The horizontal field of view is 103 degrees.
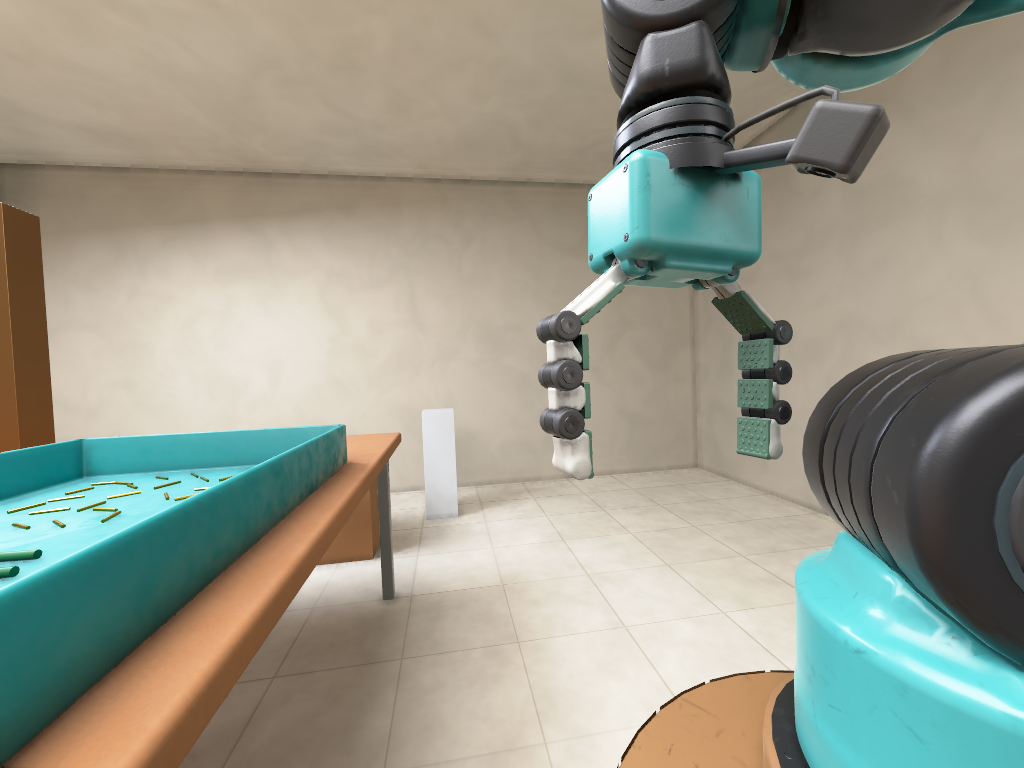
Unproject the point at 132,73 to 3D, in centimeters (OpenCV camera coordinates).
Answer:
(-206.0, -168.5, 221.6)

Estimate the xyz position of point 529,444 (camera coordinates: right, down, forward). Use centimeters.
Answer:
(15.9, 55.0, 371.0)

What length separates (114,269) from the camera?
3.161 meters

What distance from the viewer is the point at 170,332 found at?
3.232m

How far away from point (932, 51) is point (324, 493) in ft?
10.650

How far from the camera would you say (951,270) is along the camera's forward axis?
1932 mm

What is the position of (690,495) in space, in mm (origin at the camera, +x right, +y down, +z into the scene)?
(1373, 857, 3140)

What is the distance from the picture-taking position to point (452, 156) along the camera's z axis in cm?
318.6

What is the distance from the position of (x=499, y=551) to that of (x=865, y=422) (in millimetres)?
2291

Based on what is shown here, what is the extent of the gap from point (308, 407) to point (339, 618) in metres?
2.111

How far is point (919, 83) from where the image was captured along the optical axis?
6.650 ft

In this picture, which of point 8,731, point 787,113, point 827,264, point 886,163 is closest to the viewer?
point 8,731

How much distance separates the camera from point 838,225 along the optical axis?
247.1 cm

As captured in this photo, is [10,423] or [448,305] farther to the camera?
[448,305]

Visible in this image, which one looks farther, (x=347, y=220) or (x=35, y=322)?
(x=347, y=220)

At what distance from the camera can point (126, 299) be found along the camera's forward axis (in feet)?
10.429

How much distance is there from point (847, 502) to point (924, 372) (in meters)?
0.072

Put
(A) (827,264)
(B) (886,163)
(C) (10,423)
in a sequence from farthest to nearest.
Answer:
(A) (827,264) → (B) (886,163) → (C) (10,423)

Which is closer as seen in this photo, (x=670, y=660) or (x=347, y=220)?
(x=670, y=660)

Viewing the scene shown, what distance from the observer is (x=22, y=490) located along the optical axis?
981mm

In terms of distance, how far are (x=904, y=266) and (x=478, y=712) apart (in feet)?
9.252

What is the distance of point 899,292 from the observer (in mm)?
2156

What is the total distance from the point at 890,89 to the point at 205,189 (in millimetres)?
4571
